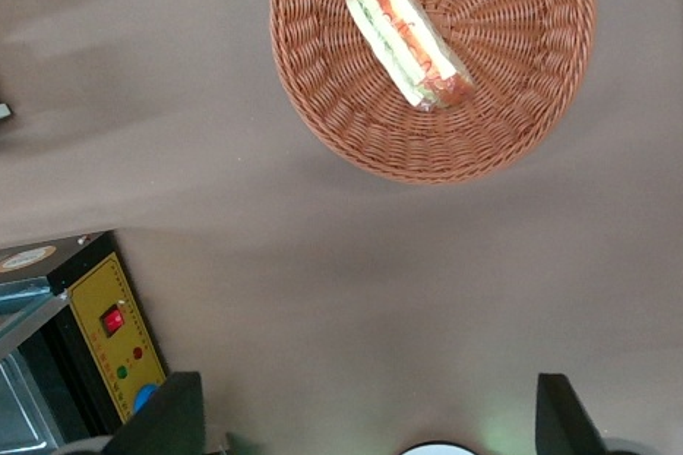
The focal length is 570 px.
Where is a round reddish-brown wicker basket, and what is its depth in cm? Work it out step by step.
Position in the image: (530, 120)
Opposite edges: (269, 14), (594, 14)
Span in the image = 594 − 269 = 325 px
True span ≈ 29.1 cm
Depth = focal length × true span / span in the image = 570 × 29.1 / 325 = 51.0 cm
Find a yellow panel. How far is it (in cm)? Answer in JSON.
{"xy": [113, 332], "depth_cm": 61.1}
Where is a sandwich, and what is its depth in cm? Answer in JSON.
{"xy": [410, 38], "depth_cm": 47.3}
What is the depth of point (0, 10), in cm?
57.0
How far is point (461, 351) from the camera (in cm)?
68.9
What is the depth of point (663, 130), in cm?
59.2
